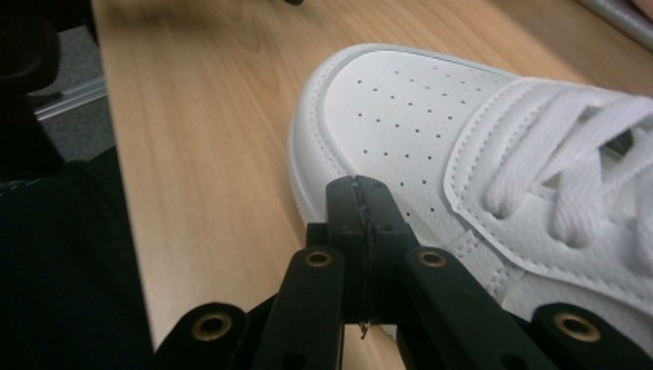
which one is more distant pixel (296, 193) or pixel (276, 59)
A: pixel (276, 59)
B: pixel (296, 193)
A
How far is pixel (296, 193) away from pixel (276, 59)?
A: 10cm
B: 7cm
A
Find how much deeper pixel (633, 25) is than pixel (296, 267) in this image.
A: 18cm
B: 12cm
B
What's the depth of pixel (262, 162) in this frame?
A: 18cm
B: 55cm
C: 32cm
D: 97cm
A
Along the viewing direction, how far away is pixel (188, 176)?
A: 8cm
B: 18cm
B
